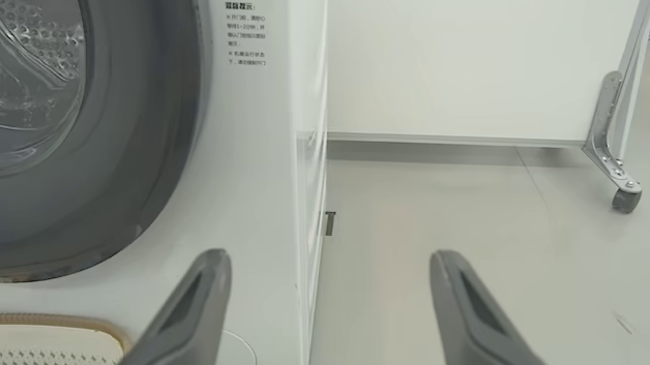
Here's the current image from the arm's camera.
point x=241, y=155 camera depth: 16.8 in
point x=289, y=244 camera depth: 18.3 in
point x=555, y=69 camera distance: 40.2 in
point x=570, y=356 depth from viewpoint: 25.6 in
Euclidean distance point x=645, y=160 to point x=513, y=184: 13.7 in
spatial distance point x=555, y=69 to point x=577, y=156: 10.4 in
